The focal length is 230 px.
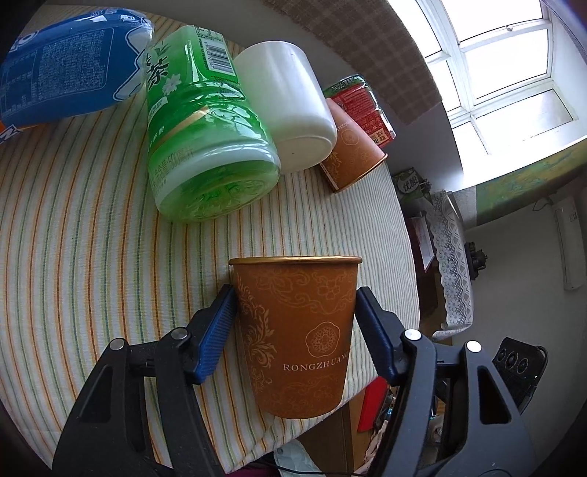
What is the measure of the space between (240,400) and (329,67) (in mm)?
469

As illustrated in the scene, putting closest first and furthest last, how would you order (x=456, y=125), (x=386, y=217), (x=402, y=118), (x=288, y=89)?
(x=288, y=89), (x=386, y=217), (x=402, y=118), (x=456, y=125)

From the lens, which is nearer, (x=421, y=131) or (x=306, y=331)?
(x=306, y=331)

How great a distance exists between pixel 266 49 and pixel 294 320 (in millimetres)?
196

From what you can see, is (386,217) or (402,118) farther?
(402,118)

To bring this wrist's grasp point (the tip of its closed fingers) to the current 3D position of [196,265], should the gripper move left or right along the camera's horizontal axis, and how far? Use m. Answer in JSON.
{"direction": "left", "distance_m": 0.059}

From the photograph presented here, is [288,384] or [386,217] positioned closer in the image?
[288,384]

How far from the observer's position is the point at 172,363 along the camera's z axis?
5.8cm

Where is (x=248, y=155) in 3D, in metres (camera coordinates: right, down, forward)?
(-0.018, -0.033, 0.088)

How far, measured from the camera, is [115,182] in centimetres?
9.9

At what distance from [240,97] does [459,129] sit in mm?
3397

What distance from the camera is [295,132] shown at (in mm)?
138

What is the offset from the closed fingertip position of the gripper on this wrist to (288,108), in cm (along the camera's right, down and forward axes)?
(-0.3, -12.0, 0.4)

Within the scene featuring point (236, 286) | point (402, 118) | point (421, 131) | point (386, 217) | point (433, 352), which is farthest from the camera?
point (421, 131)

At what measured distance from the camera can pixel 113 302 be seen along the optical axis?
3.43 inches

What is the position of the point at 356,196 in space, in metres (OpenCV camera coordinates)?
(0.096, -0.061, 0.329)

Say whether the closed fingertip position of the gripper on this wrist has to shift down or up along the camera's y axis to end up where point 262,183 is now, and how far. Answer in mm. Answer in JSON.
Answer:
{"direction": "up", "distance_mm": 62}

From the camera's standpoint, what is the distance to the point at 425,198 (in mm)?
907

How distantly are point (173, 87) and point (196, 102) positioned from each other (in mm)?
20

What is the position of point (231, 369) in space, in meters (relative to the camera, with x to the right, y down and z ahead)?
(-0.039, 0.085, 0.123)

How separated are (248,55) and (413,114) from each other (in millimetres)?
524

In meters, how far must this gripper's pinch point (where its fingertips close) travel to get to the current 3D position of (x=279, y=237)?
0.07

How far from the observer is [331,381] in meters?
0.10

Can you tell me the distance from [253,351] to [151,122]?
12.6 cm

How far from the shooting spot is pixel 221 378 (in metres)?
0.12

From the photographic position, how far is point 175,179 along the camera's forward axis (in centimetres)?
8.0

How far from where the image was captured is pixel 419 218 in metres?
1.07
